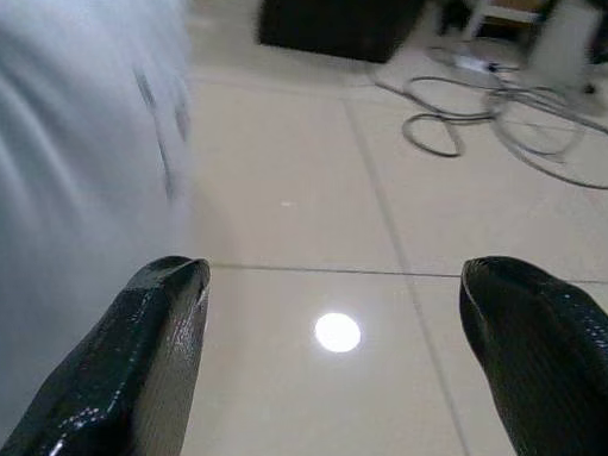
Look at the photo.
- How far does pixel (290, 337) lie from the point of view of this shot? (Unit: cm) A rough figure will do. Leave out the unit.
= 70
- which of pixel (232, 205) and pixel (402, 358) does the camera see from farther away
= pixel (232, 205)
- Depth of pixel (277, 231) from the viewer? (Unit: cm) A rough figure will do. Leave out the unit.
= 84
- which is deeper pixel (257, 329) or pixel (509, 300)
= pixel (257, 329)
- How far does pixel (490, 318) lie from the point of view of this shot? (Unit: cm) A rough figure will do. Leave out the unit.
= 9
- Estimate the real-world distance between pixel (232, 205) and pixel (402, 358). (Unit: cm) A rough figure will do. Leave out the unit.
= 38
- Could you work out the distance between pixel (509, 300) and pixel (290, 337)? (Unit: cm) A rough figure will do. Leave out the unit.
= 63
